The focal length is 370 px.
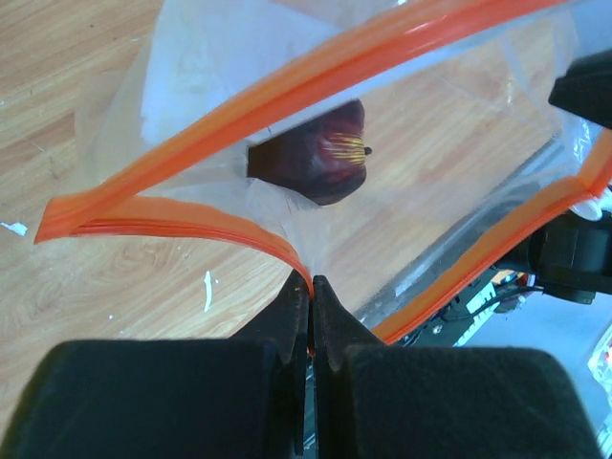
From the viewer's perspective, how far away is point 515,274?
1.609 ft

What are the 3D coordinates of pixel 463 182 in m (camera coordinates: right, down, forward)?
(0.175, -0.059, 0.429)

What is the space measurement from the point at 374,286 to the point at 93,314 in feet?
0.834

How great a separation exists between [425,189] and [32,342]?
372 millimetres

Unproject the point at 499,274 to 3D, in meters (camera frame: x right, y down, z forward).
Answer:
(0.240, 0.054, 0.474)

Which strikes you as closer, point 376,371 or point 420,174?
point 376,371

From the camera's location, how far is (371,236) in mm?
379

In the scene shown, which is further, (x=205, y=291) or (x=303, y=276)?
(x=205, y=291)

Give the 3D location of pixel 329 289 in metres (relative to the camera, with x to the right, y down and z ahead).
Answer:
(0.006, 0.018, 0.122)

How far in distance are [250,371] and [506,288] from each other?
52.4 cm

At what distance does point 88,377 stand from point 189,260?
11.02 inches

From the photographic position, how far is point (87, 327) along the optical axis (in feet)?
0.893

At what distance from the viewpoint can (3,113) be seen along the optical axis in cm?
23.7

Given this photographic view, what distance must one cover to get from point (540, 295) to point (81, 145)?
0.573 m

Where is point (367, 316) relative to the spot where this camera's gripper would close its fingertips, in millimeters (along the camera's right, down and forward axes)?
(59, 69, 240)

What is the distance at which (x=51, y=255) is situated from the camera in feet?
0.842

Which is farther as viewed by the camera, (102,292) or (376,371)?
(102,292)

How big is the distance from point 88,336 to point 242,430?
29.6 centimetres

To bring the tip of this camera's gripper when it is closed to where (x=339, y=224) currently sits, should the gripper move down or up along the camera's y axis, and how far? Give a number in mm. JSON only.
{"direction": "up", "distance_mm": 27}

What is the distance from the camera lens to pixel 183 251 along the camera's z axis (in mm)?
297

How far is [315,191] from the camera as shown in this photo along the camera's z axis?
0.710ft

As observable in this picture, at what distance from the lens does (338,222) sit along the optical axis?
0.359 m

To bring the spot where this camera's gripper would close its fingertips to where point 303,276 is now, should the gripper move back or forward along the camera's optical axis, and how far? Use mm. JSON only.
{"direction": "back", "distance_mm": 20}

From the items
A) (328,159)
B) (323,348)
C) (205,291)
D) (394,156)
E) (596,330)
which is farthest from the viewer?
(596,330)

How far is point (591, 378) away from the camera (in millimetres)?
610

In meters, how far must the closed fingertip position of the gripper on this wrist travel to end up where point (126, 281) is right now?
0.192

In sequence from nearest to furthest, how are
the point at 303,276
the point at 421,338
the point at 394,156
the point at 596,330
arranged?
1. the point at 303,276
2. the point at 394,156
3. the point at 421,338
4. the point at 596,330
